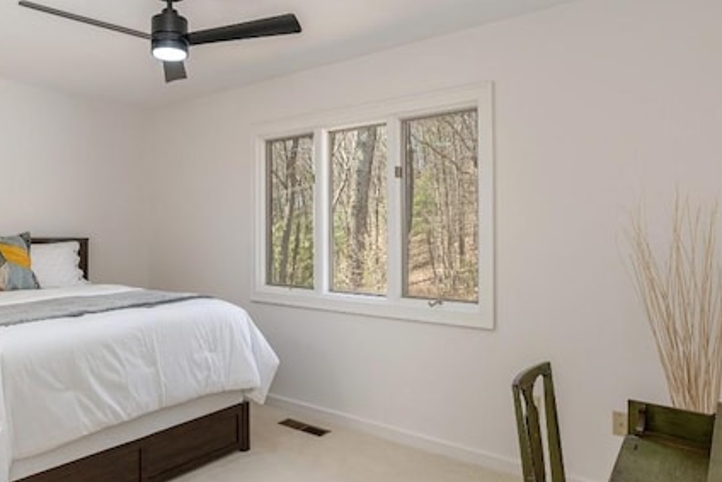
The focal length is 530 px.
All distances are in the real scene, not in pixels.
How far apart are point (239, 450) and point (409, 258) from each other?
1.52 metres

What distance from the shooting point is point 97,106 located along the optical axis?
4.30 m

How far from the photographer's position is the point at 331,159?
12.1ft

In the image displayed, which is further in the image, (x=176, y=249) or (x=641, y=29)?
(x=176, y=249)

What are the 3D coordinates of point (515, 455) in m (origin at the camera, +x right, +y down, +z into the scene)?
(0.79, 1.12, 2.96)

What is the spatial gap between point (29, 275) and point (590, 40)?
358 centimetres

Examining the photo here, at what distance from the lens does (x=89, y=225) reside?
4.28 meters

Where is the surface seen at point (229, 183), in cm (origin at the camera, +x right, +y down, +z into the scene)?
(-104, -46, 409)

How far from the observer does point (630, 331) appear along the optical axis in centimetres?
264

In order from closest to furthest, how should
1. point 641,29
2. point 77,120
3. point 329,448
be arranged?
point 641,29
point 329,448
point 77,120

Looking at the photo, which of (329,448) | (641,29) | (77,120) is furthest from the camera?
(77,120)

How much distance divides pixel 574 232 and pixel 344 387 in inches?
66.9

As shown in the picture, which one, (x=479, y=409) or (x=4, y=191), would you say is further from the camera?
(x=4, y=191)

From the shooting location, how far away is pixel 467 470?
296cm

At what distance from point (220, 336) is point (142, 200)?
2420 mm

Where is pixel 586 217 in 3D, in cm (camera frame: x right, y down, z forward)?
(107, -12, 274)

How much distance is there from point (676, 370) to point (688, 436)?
79 cm

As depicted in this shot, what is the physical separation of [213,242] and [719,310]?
126 inches

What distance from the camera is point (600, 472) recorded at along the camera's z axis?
8.97ft

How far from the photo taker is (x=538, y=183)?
9.39 ft

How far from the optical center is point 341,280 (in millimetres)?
3691

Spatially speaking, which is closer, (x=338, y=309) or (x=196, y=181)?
(x=338, y=309)

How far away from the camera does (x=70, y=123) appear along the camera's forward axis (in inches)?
161
